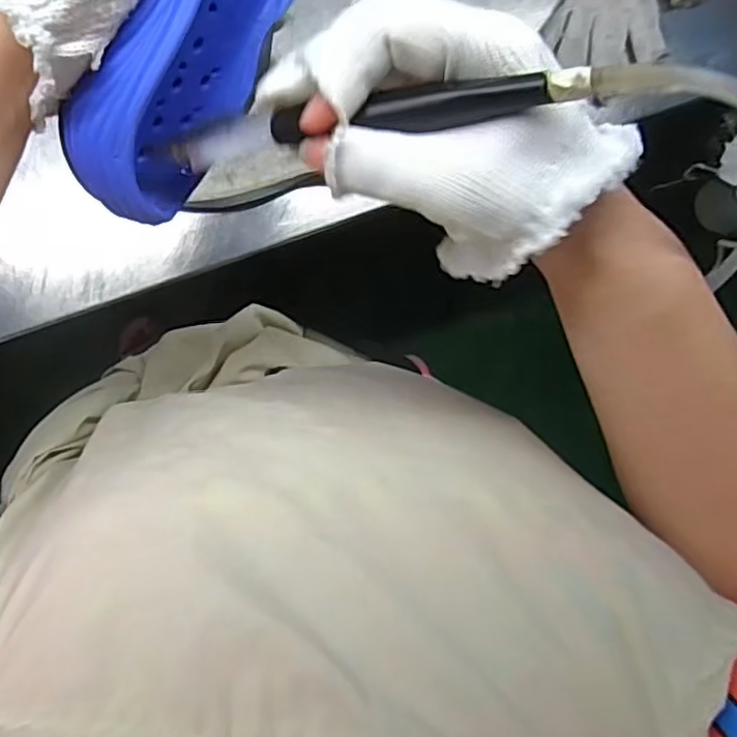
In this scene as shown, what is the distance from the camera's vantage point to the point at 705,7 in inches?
26.24

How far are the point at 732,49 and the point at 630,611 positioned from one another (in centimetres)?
64.1

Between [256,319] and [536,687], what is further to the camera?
[256,319]

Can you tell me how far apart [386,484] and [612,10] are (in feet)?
1.831

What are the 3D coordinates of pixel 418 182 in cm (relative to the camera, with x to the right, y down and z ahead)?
(1.5, -6.4, 23.0)

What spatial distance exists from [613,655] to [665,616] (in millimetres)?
26

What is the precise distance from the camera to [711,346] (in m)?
0.276

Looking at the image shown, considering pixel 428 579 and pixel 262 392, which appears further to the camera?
pixel 262 392

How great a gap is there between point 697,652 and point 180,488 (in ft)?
0.539

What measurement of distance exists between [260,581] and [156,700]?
43mm

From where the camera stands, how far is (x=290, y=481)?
0.778 feet

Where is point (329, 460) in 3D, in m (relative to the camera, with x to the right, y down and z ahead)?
(-0.017, 0.034, 0.251)

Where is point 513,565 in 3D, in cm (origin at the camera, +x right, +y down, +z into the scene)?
(4.3, 6.2, 22.1)

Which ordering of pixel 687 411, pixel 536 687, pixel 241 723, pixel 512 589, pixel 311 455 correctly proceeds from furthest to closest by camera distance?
pixel 687 411, pixel 311 455, pixel 512 589, pixel 536 687, pixel 241 723

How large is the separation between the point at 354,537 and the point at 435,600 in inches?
1.22

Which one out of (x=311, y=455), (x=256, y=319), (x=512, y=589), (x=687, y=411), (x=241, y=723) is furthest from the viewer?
(x=256, y=319)

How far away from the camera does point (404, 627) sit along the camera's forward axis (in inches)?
7.75

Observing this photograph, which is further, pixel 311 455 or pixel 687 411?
pixel 687 411

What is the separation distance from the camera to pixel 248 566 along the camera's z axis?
0.199 meters

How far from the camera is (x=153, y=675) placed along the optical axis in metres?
0.171

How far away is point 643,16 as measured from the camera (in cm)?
62.7

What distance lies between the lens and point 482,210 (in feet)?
0.752

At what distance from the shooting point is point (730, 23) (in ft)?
2.206
